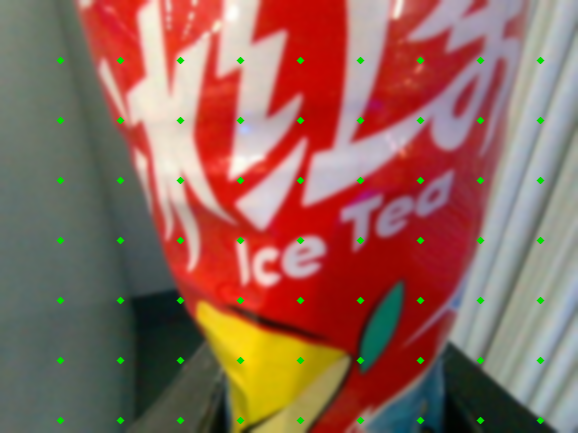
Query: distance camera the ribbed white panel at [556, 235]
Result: approx. 0.361 m
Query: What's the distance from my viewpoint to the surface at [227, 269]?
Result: approx. 0.062 m
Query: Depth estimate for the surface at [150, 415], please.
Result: approx. 0.064 m
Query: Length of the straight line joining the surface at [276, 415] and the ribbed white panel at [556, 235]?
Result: approx. 0.389 m
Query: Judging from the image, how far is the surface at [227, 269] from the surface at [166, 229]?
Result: approx. 0.014 m
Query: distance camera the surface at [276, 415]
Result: approx. 0.062 m
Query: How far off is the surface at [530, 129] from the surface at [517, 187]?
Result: approx. 0.057 m
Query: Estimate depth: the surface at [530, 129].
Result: approx. 0.369 m
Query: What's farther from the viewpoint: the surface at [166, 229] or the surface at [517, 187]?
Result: the surface at [517, 187]
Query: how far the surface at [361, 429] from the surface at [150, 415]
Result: approx. 0.034 m
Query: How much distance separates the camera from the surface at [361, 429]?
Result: approx. 0.062 m
